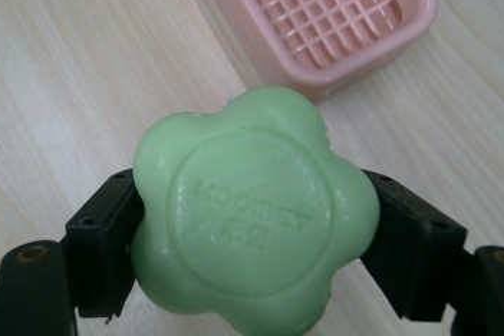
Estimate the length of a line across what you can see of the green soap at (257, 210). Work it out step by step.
Actual span ≈ 5.6 cm
Endpoints: (147, 209), (378, 213)
Span in the image = √((378 - 147)² + (213 - 209)²) = 231 px
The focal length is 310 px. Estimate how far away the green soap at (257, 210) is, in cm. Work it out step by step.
Depth = focal length × actual span / span in the image = 310 × 5.6 / 231 = 7.5 cm
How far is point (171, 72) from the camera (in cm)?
18.0
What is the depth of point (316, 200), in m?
0.070
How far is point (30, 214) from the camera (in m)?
0.174
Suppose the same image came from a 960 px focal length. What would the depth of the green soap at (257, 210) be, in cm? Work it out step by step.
Depth = focal length × actual span / span in the image = 960 × 5.6 / 231 = 23.3 cm
